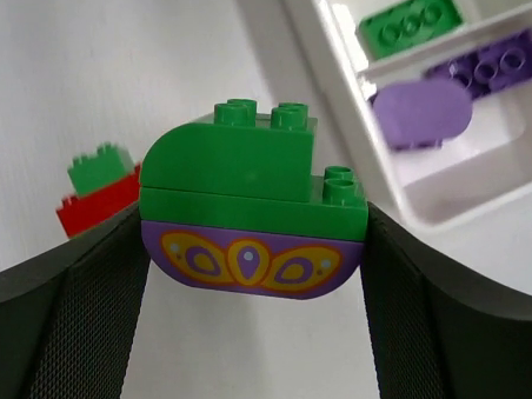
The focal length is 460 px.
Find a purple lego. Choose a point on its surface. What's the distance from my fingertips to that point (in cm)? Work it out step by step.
Where the fingertips would meet: pixel (255, 212), depth: about 14.9 cm
Purple lego: pixel (511, 60), depth: about 29.0 cm
Forward = object depth - fingertip depth = 29.0 - 14.9 = 14.1 cm
Right of the fingertips: about 15.6 cm
Down from the fingertips: about -8.0 cm
Straight-line distance = sqrt(forward^2 + right^2 + down^2) = sqrt(14.1^2 + 15.6^2 + (-8.0)^2) = 22.5 cm
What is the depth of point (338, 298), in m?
0.312
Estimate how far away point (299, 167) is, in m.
0.119
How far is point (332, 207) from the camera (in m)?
0.121
